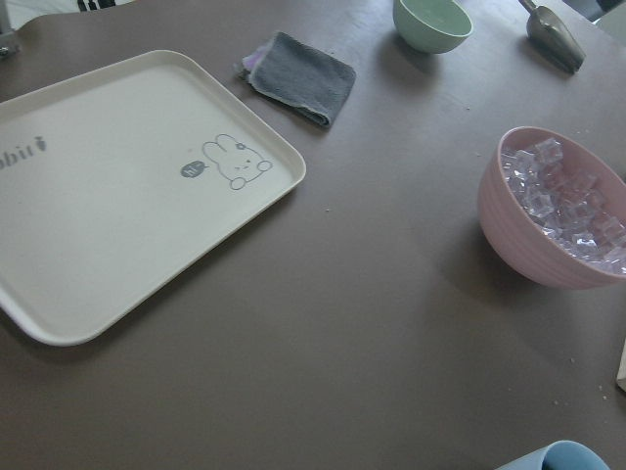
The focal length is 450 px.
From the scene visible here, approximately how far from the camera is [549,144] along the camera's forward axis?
0.475 m

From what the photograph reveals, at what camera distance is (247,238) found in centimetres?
41.0

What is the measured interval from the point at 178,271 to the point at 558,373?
0.358 meters

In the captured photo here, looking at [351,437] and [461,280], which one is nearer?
[351,437]

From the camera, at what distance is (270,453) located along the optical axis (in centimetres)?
32.8

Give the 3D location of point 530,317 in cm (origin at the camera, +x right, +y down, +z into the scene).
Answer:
(21.5, 7.9, 44.9)

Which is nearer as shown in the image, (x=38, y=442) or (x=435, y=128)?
(x=38, y=442)

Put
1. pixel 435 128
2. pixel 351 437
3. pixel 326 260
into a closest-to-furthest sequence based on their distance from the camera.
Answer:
pixel 351 437 → pixel 326 260 → pixel 435 128

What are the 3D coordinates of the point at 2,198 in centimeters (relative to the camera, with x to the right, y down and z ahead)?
(-25.3, -3.2, 36.9)

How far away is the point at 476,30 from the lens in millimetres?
689

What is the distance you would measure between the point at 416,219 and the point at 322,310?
15.0 cm

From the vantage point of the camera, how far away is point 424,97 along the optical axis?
574 millimetres

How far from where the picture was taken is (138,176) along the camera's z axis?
0.413 meters

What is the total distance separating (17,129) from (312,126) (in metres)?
0.281

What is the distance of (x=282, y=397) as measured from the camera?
1.147 feet

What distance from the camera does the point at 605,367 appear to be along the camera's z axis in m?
0.443

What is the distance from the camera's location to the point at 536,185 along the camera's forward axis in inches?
19.02

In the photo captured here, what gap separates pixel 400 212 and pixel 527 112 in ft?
0.942

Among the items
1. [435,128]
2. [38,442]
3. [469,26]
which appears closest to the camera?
[38,442]

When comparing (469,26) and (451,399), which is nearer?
(451,399)

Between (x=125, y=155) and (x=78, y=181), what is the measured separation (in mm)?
48

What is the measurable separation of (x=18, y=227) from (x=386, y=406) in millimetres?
328

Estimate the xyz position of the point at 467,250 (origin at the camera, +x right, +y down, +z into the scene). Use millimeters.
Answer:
(159, 13, 471)
